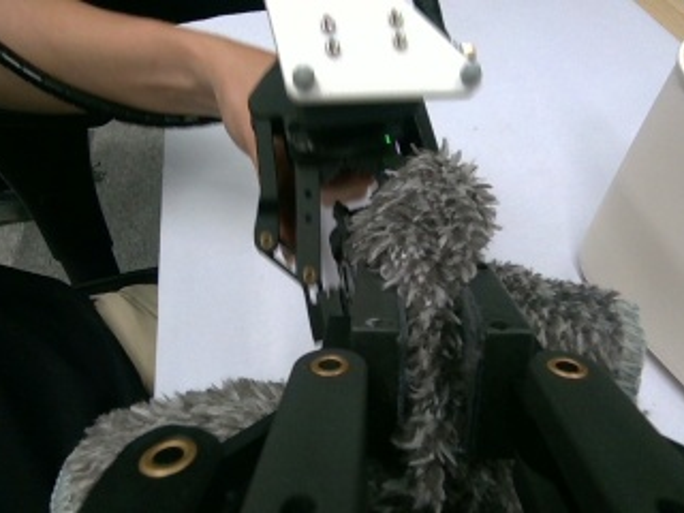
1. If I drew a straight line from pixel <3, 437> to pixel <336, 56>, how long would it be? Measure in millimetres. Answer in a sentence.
Measured point to point, pixel <3, 437> and pixel <336, 56> are 301 millimetres apart.
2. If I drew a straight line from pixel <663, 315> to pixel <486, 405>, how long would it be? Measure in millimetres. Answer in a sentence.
Measured point to point, pixel <663, 315> and pixel <486, 405> are 215 millimetres apart.
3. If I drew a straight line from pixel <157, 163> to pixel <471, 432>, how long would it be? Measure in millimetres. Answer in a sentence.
Measured point to point, pixel <157, 163> and pixel <471, 432> are 1470 millimetres apart.
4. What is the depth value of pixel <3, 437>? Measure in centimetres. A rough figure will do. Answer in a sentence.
Looking through the camera, pixel <3, 437> is about 29 centimetres away.
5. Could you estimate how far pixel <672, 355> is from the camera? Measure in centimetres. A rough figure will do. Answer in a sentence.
Measured from the camera, pixel <672, 355> is 24 centimetres away.
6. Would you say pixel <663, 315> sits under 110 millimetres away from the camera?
No.
